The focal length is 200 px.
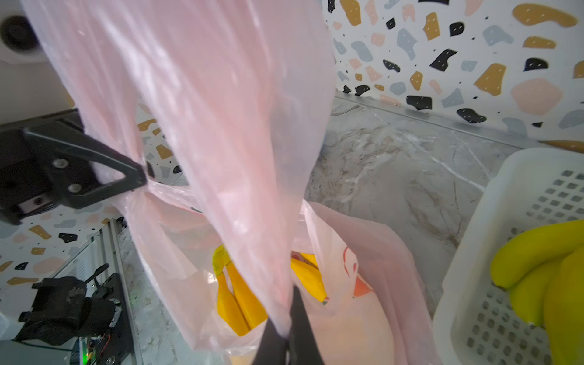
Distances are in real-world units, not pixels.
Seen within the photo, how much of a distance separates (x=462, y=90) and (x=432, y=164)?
0.147m

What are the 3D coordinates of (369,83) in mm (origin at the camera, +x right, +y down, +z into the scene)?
(213, -236, 530)

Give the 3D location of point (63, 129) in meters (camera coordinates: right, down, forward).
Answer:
(-0.159, -0.034, 0.145)

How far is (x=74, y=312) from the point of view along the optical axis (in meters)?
0.370

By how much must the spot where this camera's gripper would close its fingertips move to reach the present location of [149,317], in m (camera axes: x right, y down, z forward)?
(-0.287, 0.212, 0.326)

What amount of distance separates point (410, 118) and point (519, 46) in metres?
0.178

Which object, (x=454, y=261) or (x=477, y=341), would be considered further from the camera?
(x=477, y=341)

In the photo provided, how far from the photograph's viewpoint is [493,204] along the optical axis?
22.6cm

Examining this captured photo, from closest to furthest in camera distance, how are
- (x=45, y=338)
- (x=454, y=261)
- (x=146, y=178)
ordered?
(x=146, y=178)
(x=454, y=261)
(x=45, y=338)

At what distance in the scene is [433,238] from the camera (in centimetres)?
32.0

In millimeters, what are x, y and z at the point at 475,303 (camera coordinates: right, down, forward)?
(239, 144, 259)

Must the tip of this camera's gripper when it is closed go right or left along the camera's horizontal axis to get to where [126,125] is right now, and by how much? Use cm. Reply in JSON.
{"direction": "left", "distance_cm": 12.2}

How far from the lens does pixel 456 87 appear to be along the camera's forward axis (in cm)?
39.6

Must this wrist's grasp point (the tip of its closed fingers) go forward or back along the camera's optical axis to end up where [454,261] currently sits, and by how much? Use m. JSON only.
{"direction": "forward", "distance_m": 0.117}

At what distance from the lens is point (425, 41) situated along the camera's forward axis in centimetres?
38.3

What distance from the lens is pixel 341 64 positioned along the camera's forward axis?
0.550 meters

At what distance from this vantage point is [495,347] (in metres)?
0.235

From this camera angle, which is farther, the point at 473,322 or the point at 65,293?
the point at 65,293

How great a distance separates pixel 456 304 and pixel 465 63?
0.380 metres

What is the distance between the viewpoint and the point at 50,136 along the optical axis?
141mm

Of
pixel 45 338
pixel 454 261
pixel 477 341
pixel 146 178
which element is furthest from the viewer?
pixel 45 338

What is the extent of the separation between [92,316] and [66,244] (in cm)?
34.8

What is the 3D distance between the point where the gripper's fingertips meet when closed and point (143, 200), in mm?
145

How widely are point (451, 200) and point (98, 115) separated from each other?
45.5 centimetres

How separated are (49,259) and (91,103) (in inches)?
30.53

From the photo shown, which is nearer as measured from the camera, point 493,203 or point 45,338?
point 493,203

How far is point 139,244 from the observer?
0.164m
